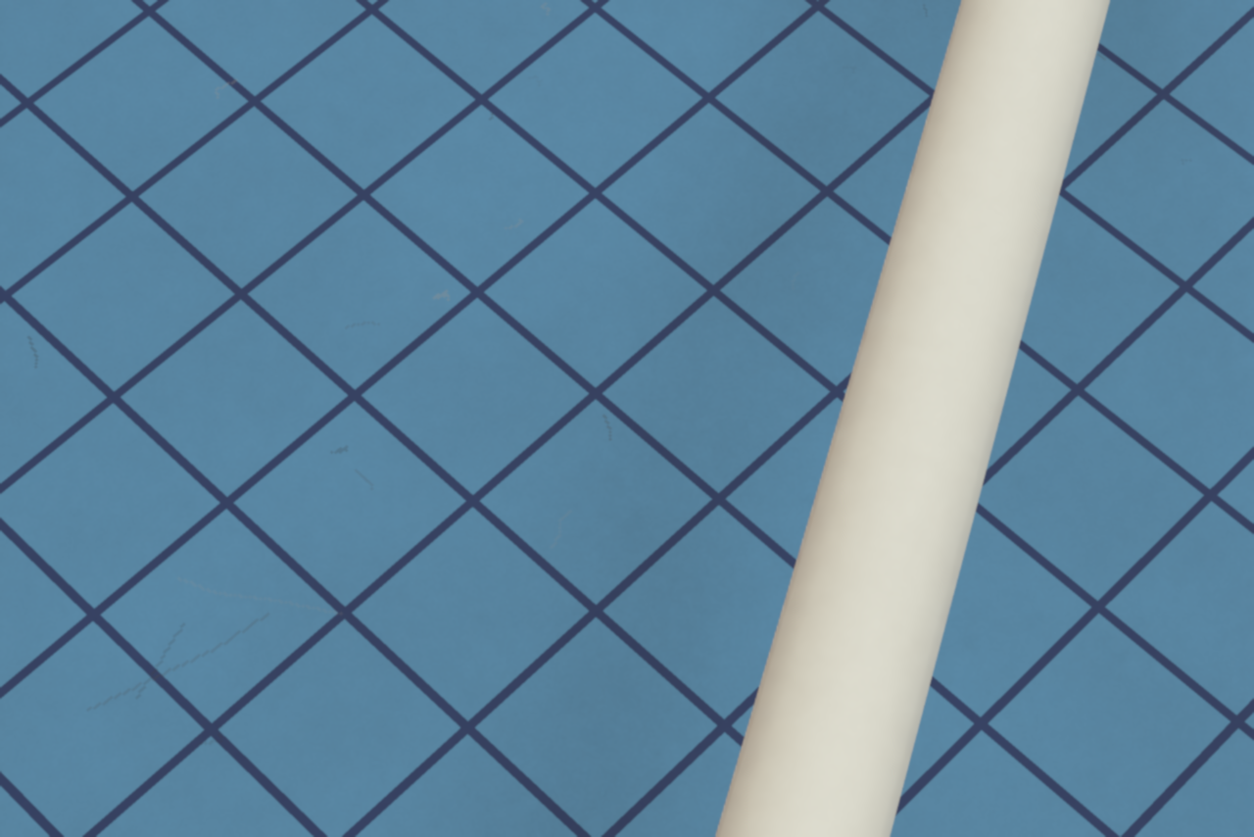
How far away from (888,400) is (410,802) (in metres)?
0.230

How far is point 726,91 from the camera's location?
2.007 ft

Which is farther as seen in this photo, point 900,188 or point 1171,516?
point 900,188

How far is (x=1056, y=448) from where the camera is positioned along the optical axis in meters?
0.569

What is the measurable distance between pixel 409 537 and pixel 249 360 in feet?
0.169

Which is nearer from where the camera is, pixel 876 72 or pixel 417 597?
pixel 417 597

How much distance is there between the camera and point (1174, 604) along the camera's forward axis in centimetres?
55.3

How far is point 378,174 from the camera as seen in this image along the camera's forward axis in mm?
602

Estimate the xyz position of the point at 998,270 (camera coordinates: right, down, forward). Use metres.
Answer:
(0.043, -0.017, 0.335)

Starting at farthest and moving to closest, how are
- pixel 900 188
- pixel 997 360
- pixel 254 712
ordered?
pixel 900 188, pixel 254 712, pixel 997 360

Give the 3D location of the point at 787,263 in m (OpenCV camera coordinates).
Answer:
(0.032, -0.031, 0.591)

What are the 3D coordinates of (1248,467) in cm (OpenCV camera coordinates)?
(12.0, 0.9, 56.7)

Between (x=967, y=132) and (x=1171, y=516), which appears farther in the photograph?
(x=1171, y=516)

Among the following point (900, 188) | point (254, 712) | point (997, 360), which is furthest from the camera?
point (900, 188)

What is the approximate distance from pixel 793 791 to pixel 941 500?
39 mm

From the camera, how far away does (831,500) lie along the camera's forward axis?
1.059 feet

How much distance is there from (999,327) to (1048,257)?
0.262 metres

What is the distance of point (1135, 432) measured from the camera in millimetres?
571

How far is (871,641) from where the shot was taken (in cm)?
31.1

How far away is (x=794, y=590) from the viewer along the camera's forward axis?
31.9 cm

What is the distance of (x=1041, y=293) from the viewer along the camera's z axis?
0.587m
